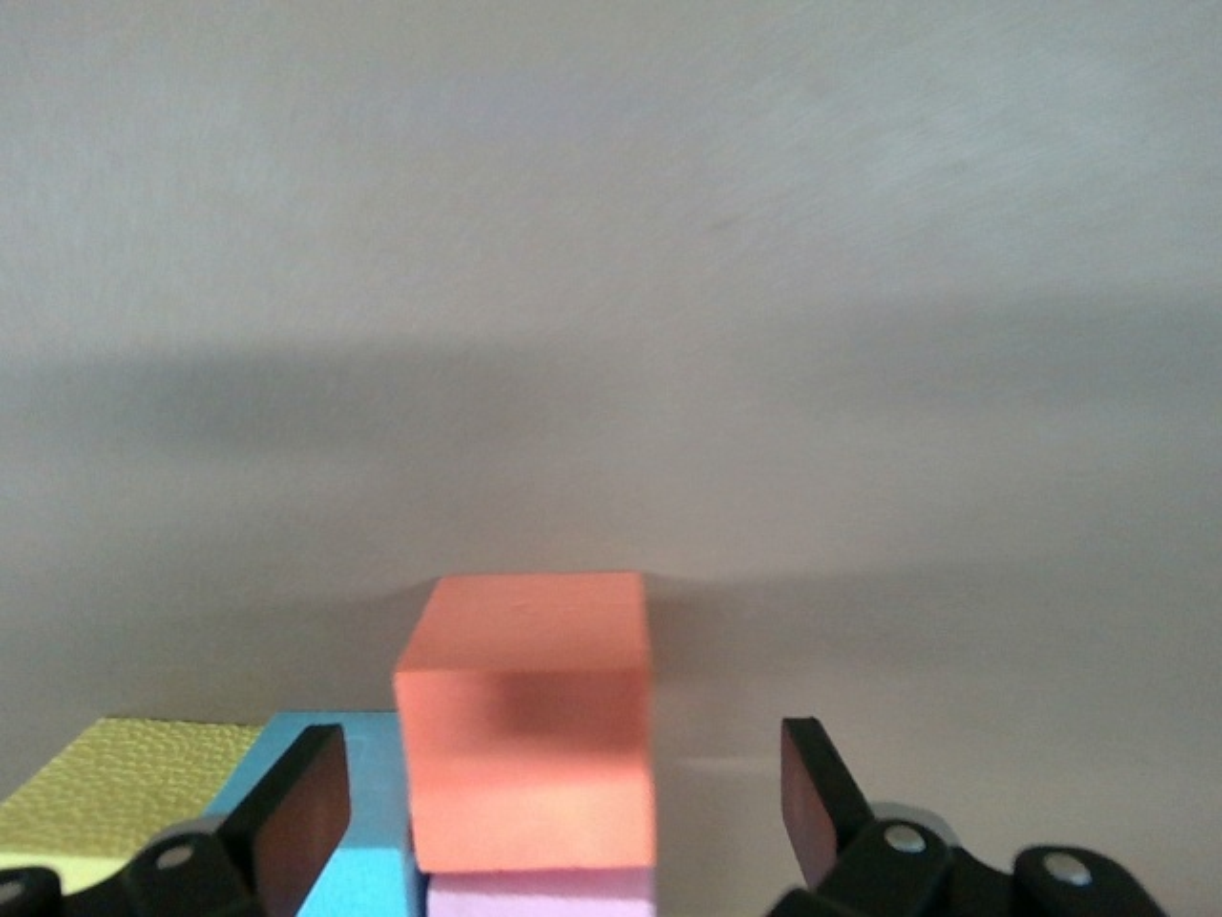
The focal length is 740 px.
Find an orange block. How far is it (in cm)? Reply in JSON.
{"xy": [524, 669], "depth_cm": 18.0}
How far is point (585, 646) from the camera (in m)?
0.191
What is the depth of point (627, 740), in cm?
18.3
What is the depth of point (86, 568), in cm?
23.6
